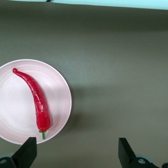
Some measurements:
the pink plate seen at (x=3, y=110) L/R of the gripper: Left.
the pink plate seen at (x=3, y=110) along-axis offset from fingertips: 16.1 cm.
